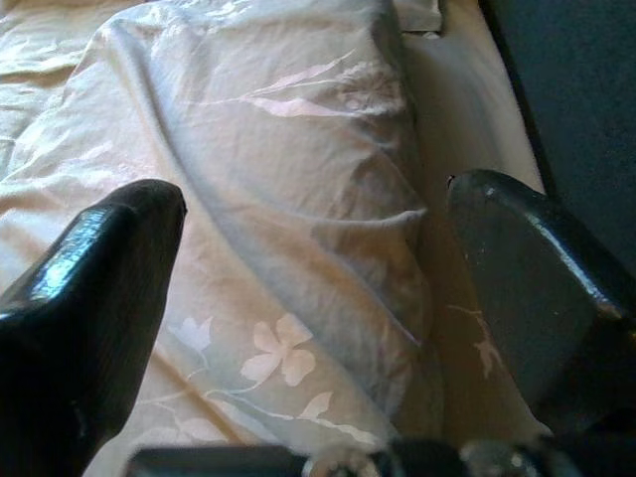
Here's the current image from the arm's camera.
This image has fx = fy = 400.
how far away is the surface at (374, 383) from the camera in this shot
Use a full sentence. Answer: The photo places the surface at (374, 383) at a depth of 196 millimeters.
Depth estimate for the surface at (445, 15), please. Answer in a sentence. Answer: The distance between the camera and the surface at (445, 15) comes out to 535 millimeters.
The surface at (584, 85) is how far from the surface at (374, 383)? Use a full sentence. Answer: The actual distance between the surface at (374, 383) and the surface at (584, 85) is close to 273 millimeters.
please estimate depth for the surface at (551, 243)
Use a full sentence. Answer: The camera is separated from the surface at (551, 243) by 64 millimeters.
Estimate how far from the lens the surface at (584, 85) is. Use a full sentence. Answer: Seen from the camera, the surface at (584, 85) lies at a depth of 297 millimeters.
distance from camera to the surface at (414, 321)? Use a full sentence. Answer: From where the picture was taken, the surface at (414, 321) is about 236 millimeters away.
What is the depth value of the surface at (308, 83)? Use a full sentence. Answer: By my estimate, the surface at (308, 83) is 313 millimeters from the camera.
